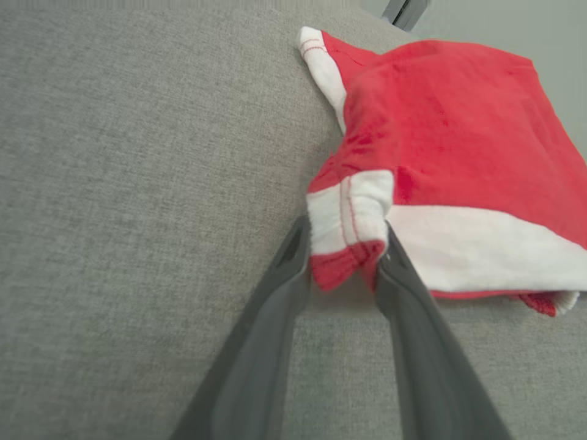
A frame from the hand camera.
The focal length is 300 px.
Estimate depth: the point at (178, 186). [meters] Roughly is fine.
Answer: 0.13 meters
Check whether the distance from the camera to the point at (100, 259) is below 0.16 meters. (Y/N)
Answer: Y
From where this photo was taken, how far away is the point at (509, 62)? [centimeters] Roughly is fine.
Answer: 18 centimeters
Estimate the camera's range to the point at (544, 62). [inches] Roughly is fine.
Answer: 25 inches
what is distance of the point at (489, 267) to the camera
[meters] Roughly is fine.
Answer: 0.11 meters
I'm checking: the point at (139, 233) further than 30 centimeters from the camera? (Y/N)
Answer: N
